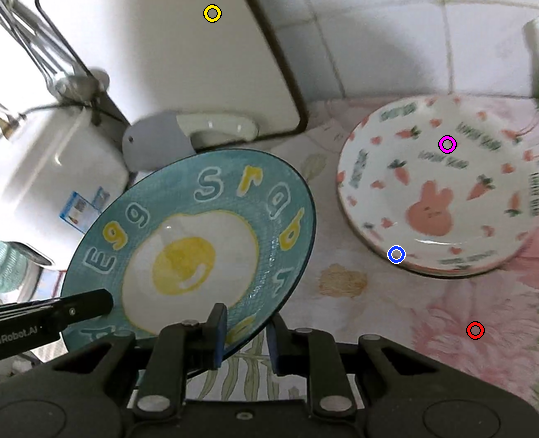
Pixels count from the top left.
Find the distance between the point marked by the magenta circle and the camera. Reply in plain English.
Roughly 27 cm from the viewpoint.
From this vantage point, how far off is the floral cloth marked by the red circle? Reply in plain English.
18 cm from the camera.
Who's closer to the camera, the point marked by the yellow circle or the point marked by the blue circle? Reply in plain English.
Looks like the point marked by the blue circle.
